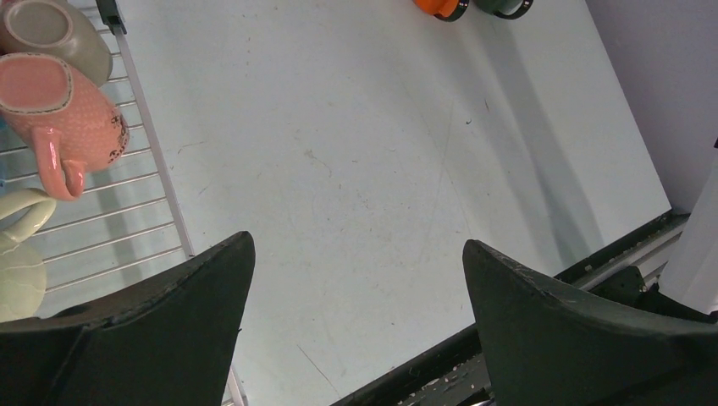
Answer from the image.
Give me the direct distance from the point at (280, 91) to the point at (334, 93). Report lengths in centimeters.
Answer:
6.7 centimeters
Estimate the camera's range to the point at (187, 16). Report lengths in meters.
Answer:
0.405 meters
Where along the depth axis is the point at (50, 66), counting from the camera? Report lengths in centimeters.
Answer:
23.7 centimeters
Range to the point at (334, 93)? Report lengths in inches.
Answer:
17.8 inches
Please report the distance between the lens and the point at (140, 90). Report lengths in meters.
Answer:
0.313 meters
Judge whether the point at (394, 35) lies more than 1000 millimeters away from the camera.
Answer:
No
